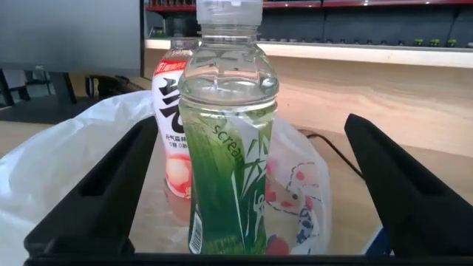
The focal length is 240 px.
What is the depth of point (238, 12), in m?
0.14
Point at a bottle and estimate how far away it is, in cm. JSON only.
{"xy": [170, 69], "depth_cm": 21.1}
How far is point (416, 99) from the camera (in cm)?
42.8
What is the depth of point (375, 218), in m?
0.29
